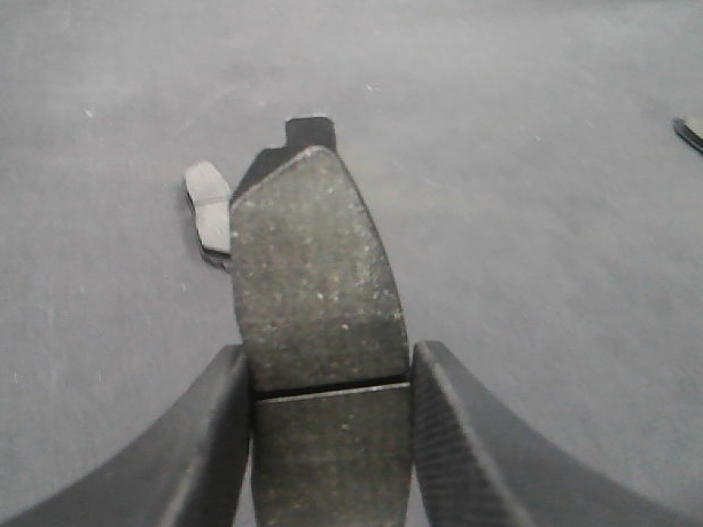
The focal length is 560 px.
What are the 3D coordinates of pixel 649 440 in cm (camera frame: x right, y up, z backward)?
(19.4, -11.5, -38.5)

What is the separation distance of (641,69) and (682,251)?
1.042ft

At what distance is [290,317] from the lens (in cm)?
12.2

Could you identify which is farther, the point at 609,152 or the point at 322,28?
the point at 322,28

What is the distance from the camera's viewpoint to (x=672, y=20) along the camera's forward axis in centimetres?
82.3

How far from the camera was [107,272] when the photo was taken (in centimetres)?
40.7

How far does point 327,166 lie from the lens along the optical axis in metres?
0.125

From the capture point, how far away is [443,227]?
1.590ft

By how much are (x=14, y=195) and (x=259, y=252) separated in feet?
1.333

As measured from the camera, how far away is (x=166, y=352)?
1.226 feet

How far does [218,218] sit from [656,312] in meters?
0.350

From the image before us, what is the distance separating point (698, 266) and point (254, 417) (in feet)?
1.606

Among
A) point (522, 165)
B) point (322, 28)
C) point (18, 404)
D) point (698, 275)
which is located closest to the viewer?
point (18, 404)

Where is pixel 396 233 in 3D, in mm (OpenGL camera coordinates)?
(37, 25, -472)

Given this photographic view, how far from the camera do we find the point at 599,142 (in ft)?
1.954

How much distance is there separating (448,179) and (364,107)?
0.128 m

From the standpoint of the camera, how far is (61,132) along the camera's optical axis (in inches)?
19.47

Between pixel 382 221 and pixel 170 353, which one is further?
pixel 382 221

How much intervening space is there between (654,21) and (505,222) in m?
0.531

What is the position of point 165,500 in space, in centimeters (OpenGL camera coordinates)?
(-2.3, -2.9, -7.2)

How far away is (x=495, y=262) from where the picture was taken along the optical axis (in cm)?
46.7

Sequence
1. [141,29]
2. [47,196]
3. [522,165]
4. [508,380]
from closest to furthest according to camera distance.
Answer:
[508,380], [47,196], [522,165], [141,29]

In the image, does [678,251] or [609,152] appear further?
[609,152]
